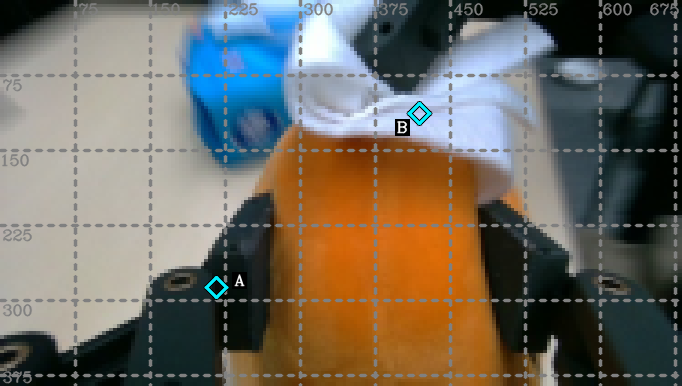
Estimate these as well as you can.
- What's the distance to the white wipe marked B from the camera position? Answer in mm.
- Maybe 72 mm.
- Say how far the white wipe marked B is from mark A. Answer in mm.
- 55 mm
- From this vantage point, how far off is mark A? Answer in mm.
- 70 mm from the camera.
